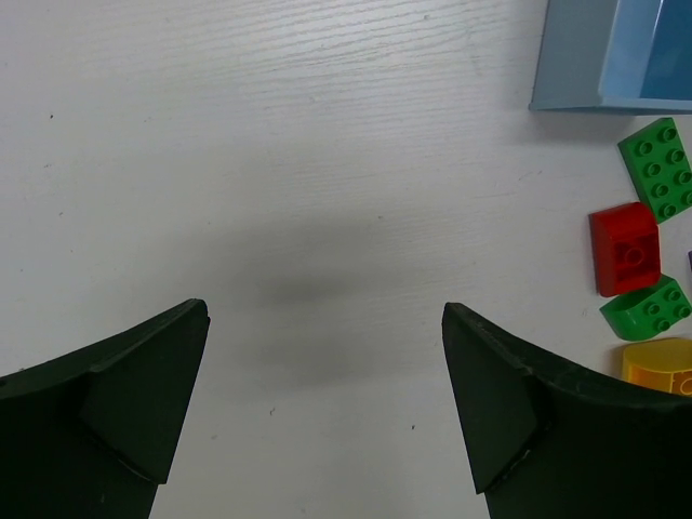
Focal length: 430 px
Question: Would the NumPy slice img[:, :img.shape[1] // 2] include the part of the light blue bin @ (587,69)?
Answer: no

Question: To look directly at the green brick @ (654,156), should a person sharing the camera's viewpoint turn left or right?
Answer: right

